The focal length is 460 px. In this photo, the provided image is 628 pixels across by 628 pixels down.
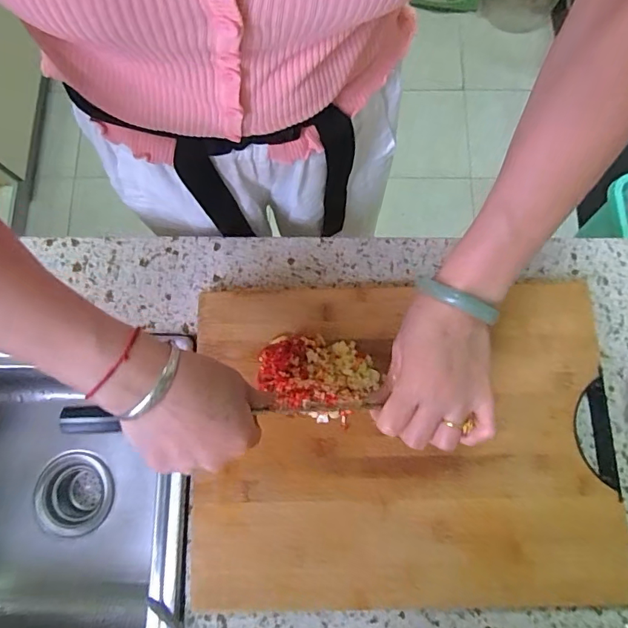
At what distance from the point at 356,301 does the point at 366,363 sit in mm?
68

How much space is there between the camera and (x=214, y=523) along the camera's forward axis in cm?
42.7

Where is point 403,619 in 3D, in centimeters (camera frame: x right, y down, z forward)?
(8.2, 28.2, 43.7)

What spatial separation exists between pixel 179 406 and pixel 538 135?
293mm

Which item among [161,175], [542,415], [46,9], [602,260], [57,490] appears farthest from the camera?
[57,490]

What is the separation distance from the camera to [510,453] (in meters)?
0.44

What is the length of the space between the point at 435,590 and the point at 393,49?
1.562ft

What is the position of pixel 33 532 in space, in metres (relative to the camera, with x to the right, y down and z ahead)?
(-0.410, 0.317, 0.665)

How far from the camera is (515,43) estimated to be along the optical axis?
1.42 meters

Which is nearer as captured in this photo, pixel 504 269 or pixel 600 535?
pixel 504 269

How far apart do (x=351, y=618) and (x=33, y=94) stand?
1.48 m

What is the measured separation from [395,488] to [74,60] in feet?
1.41

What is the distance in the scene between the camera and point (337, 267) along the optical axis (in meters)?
0.49

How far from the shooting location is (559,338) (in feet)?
1.51

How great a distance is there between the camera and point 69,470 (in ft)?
2.21

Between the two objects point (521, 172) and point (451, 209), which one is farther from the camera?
point (451, 209)

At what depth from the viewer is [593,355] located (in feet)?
1.51

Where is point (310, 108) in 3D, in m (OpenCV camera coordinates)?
(-0.003, -0.151, 0.329)

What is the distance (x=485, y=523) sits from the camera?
1.414 ft

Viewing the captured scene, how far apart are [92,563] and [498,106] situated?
4.920 feet

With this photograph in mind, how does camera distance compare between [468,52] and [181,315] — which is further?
[468,52]

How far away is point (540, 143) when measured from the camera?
0.990 feet

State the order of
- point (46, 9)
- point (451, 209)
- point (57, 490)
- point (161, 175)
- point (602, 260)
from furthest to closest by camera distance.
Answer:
1. point (451, 209)
2. point (57, 490)
3. point (602, 260)
4. point (161, 175)
5. point (46, 9)
